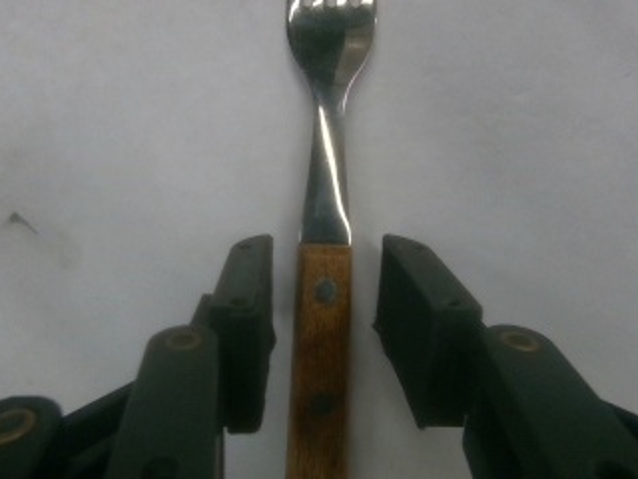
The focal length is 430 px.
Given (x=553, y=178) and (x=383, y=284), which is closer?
(x=383, y=284)

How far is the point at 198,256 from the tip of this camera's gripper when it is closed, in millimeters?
35

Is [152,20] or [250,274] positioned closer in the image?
[250,274]

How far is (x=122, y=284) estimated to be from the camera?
0.387ft

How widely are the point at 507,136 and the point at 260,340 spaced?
89 millimetres

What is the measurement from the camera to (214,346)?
0.215 ft

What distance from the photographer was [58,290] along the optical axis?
11.8 cm

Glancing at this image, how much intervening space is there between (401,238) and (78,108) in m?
0.097

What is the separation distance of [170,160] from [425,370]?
0.086 meters

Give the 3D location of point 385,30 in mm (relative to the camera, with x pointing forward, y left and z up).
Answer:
(120, -18, 57)

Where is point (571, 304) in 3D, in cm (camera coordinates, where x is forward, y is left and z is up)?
(11.9, -6.7, -1.7)

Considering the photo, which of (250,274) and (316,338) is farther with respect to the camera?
(316,338)

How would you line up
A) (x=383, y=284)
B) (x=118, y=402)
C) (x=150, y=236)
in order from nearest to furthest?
(x=118, y=402)
(x=383, y=284)
(x=150, y=236)

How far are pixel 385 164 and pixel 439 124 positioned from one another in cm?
1.8

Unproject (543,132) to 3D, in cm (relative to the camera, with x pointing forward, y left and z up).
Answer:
(12.0, -6.0, 2.9)

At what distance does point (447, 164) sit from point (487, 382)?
0.225 ft

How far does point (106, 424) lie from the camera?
0.202 feet

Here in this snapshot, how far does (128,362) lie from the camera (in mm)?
118

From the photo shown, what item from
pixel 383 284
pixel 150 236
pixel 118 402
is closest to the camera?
pixel 118 402

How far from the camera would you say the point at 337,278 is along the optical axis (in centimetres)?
10.5

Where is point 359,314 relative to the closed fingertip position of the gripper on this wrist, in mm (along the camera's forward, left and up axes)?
(6, -10, -14)

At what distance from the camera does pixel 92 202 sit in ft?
0.387

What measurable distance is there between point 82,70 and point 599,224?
148mm

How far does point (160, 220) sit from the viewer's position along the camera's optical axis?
11.8 centimetres

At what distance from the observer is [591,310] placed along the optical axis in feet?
0.392

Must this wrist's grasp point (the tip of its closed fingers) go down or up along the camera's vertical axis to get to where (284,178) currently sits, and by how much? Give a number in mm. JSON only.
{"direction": "up", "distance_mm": 23}

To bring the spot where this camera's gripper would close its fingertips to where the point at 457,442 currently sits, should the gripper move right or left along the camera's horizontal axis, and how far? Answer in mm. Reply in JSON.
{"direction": "right", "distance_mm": 36}
